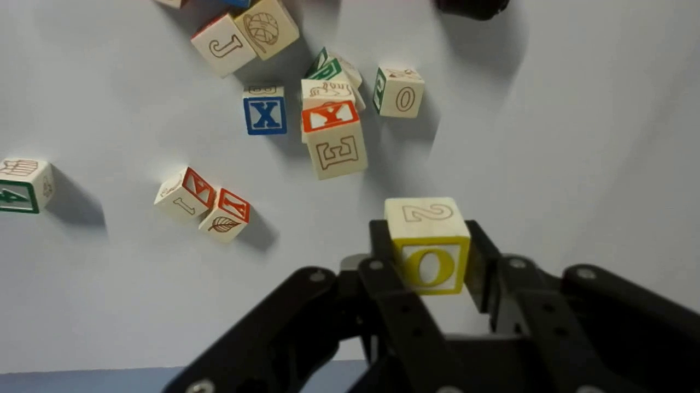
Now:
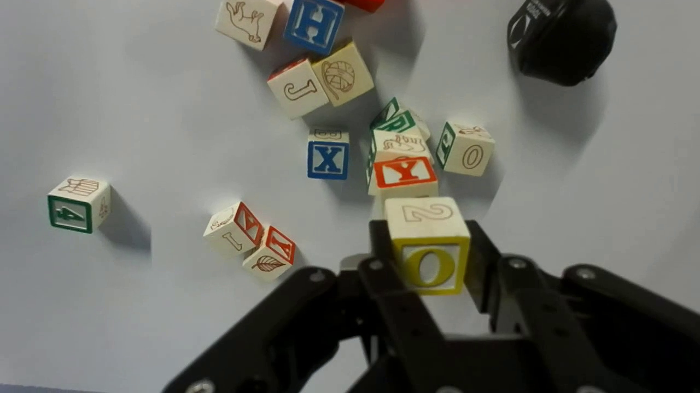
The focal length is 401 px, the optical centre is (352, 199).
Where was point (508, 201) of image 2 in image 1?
[447, 140]
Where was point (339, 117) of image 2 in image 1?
[272, 71]
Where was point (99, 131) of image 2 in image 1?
[26, 108]
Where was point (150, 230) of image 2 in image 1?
[101, 204]
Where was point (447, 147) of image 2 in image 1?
[381, 92]
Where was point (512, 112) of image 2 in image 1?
[440, 52]
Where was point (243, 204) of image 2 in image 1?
[190, 169]
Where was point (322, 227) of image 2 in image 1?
[273, 184]
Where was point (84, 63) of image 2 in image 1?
out of view
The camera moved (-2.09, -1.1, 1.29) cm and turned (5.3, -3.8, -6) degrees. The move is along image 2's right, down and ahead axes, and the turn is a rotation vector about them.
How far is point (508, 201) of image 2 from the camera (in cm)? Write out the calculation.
Same point in image 1: (447, 140)
Lens distortion: small
Corrected for the turn = (447, 140) rotated by (-5.3, 3.8, 6) degrees = (478, 188)
Disparity in x = 478 - 508 = -30 px
Pixels from centre = 478 - 352 = 126 px
Depth = (focal length × move right - pixels from centre × move ahead) / disparity = (401 × (-2.09) - 126 × 1.29) / (-30) = (-838.09 - 162.54) / (-30) = -1000.63 / (-30) = 33.4 cm
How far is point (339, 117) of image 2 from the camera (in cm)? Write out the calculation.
Same point in image 1: (272, 71)
Lens distortion: small
Corrected for the turn = (272, 71) rotated by (-5.3, 3.8, 6) degrees = (312, 106)
Disparity in x = 312 - 339 = -27 px
Pixels from centre = 312 - 352 = -40 px
Depth = (focal length × move right - pixels from centre × move ahead) / disparity = (401 × (-2.09) - (-40) × 1.29) / (-27) = (-838.09 - (-51.6)) / (-27) = -786.49 / (-27) = 29.1 cm
